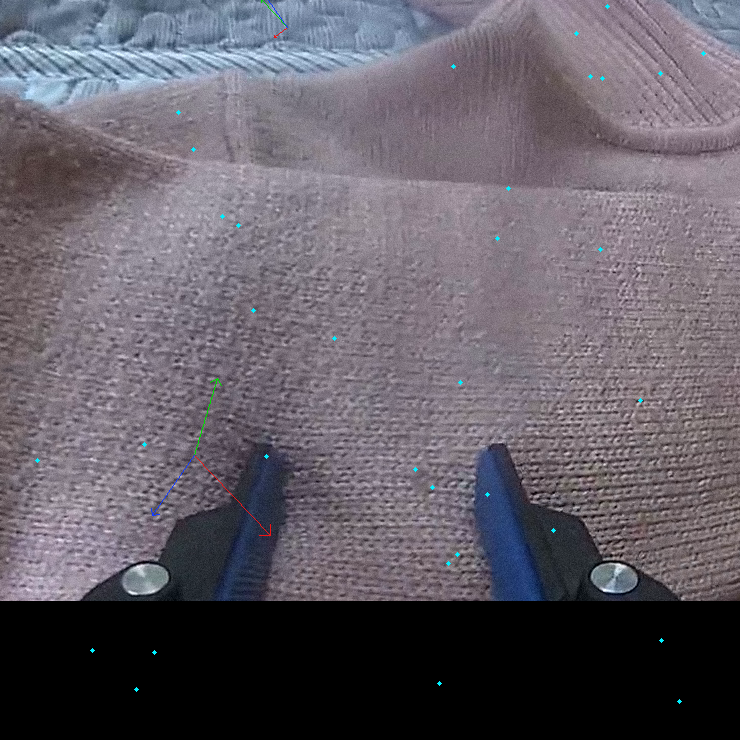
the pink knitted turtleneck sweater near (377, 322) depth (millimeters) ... 137
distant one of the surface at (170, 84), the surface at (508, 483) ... surface at (170, 84)
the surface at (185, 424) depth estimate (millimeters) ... 114
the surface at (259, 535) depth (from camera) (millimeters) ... 95
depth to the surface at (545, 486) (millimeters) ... 125
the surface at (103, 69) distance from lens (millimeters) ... 193
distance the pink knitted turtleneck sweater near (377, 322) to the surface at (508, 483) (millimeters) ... 48
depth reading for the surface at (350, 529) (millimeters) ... 111
